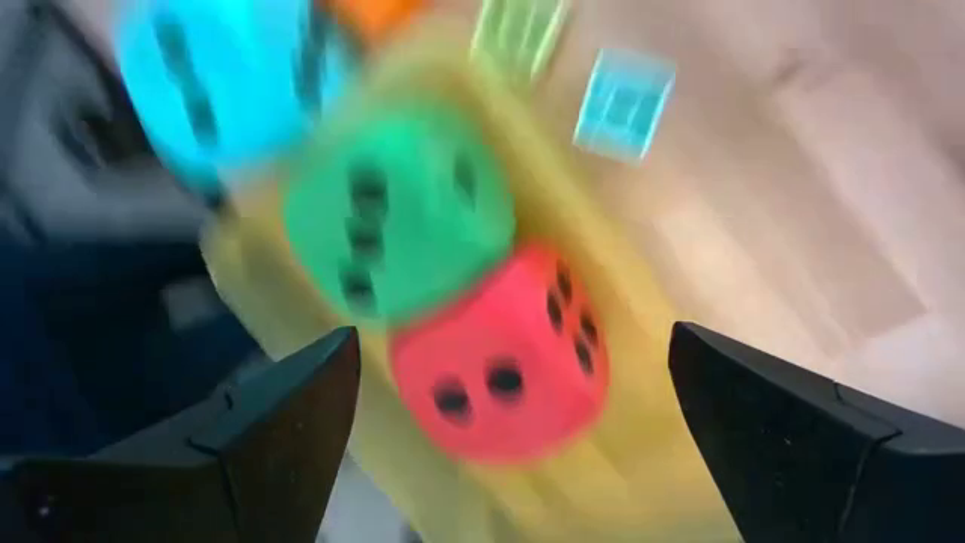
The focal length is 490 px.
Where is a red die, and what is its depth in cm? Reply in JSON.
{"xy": [501, 364], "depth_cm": 20.1}
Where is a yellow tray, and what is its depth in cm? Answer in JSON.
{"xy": [621, 489], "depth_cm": 29.8}
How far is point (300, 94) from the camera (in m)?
0.209
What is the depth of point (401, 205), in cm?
19.1
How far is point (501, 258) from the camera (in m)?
0.209
